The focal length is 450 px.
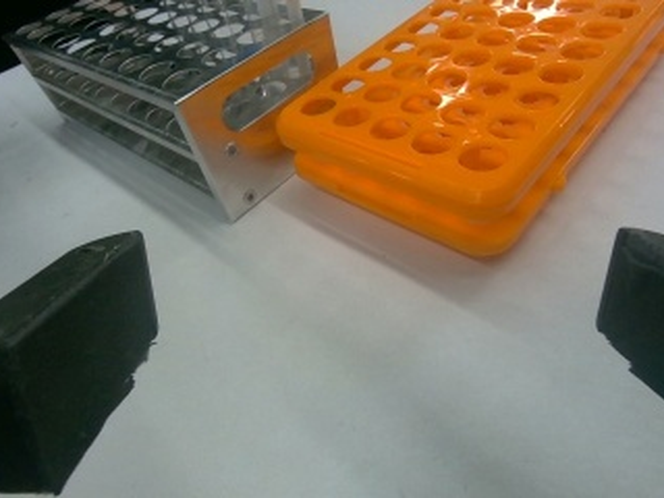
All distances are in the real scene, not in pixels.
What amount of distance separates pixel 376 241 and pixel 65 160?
0.26 meters

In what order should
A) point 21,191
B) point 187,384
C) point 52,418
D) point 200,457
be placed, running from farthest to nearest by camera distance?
1. point 21,191
2. point 187,384
3. point 200,457
4. point 52,418

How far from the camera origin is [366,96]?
8.74 inches

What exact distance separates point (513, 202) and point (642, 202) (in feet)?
0.28

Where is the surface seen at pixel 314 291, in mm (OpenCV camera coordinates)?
(-8, 19, 207)

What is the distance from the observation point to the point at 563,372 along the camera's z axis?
0.518 feet

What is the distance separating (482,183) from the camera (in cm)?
16.2

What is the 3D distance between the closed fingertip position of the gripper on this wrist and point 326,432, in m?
0.08

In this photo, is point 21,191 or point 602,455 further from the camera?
point 21,191

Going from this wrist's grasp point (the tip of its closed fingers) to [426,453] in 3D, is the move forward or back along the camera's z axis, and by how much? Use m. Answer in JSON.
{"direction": "forward", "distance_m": 0.037}

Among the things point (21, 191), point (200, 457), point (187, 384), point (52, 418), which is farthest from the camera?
point (21, 191)

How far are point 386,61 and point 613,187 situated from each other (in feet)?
0.43

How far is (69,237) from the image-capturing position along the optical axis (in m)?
0.27

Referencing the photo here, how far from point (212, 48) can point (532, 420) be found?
0.22 m

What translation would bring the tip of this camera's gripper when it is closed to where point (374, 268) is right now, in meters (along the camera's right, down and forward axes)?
(0.008, 0.003, 0.097)

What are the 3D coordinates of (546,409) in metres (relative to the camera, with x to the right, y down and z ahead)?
(0.073, 0.055, 0.151)

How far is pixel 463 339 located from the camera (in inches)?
6.89

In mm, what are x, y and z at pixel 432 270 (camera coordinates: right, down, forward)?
(45, 10, 201)

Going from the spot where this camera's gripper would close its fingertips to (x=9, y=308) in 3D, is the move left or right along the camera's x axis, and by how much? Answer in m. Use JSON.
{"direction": "left", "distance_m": 0.057}

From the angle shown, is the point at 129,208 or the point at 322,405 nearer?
the point at 322,405

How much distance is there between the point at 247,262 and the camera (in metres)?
0.23

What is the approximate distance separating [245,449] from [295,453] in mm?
19

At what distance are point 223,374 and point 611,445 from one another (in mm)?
142

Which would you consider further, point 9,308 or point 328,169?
point 328,169

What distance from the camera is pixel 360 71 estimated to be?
23.7 centimetres

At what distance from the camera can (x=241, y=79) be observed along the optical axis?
218mm

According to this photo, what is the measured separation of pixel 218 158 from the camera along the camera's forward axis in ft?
0.75
